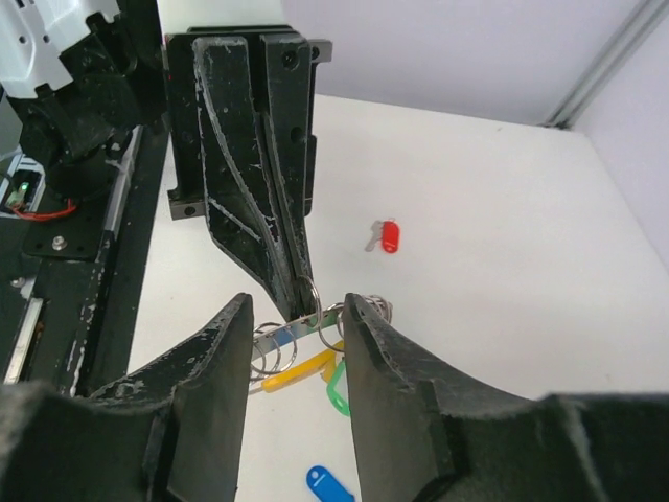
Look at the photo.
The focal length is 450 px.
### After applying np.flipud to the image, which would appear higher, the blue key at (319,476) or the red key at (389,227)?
the blue key

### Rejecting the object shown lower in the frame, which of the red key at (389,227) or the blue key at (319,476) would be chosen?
the red key

